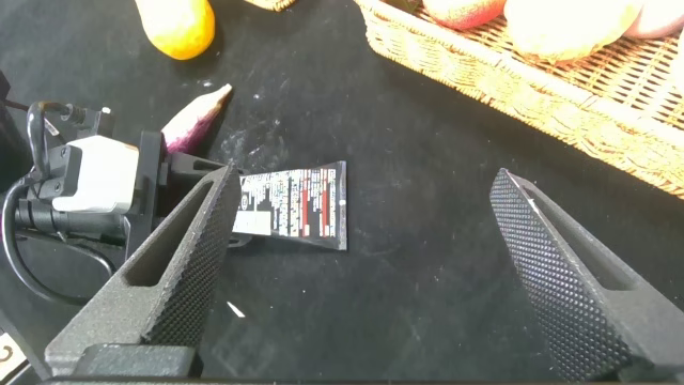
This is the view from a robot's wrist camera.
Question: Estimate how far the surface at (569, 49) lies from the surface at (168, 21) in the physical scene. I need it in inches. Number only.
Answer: 14

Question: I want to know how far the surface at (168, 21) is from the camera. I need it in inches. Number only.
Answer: 13

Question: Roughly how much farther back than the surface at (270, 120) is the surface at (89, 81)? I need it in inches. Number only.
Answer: 3

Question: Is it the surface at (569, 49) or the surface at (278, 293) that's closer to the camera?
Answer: surface at (569, 49)

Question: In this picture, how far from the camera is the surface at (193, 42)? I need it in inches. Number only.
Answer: 14

